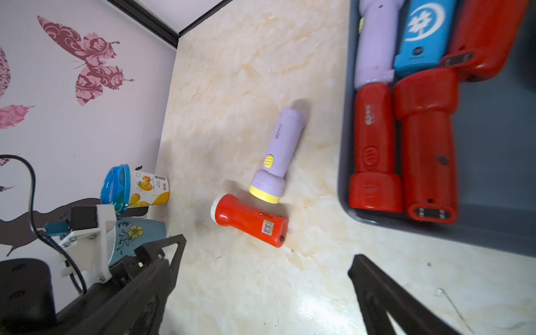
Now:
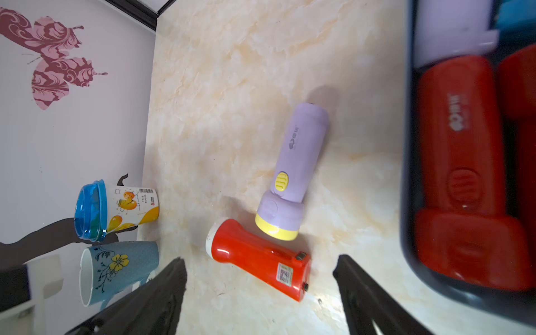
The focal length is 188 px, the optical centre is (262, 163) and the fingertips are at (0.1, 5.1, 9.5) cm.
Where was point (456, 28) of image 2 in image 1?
[372, 67]
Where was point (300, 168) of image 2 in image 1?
[282, 152]
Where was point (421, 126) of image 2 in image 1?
[354, 123]
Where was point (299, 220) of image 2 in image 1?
[281, 189]
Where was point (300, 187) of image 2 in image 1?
[282, 166]
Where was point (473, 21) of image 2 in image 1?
[380, 63]
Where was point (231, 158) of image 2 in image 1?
[233, 151]
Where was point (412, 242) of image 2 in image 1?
[347, 195]
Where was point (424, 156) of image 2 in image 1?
[354, 141]
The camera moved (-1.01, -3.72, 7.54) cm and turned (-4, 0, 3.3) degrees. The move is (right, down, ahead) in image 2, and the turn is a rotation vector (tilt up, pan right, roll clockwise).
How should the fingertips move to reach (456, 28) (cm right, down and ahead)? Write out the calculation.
Match in image 1: (372, 67)
Lens distortion: small
Without the rotation = (372, 67) rotated by (4, 0, -3.3) degrees = (370, 43)
Shift in x = 370 - 456 = -86 px
Pixels from centre = 370 - 262 = 108 px
Depth = (focal length · move right - pixels from centre · move ahead) / shift = (188 · (-1.01) - 108 · 7.54) / (-86) = (-189.88 - 814.32) / (-86) = -1004.2 / (-86) = 11.7 cm
Right of the camera ≈ 12.2 cm
Down from the camera ≈ -7.8 cm
Offset = (right, down, depth) - fingertips = (12.2, -7.8, 11.7) - (0.1, 5.1, 9.5) = (12.1, -12.9, 2.2) cm
Between the fingers? no
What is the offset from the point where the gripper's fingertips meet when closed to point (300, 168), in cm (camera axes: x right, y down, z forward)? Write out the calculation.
Match in image 1: (282, 152)
Lens distortion: small
Without the rotation = (282, 152) rotated by (4, 0, -3.3) degrees = (281, 138)
Shift in y = 138 - 168 = -30 px
Pixels from centre = 138 - 163 = -25 px
Depth = (focal length · move down - pixels from centre · move ahead) / shift = (188 · (-3.72) - (-25) · 7.54) / (-30) = (-699.36 - (-188.5)) / (-30) = -510.86 / (-30) = 17.0 cm
Right of the camera = (x - centre x) · depth / focal length = (300 - 262) · 17.0 / 188 = 3.4 cm
Down from the camera = (y - centre y) · depth / focal length = (168 - 163) · 17.0 / 188 = 0.5 cm
Offset = (right, down, depth) - fingertips = (3.4, 0.5, 17.0) - (0.1, 5.1, 9.5) = (3.3, -4.6, 7.5) cm
Between the fingers? no
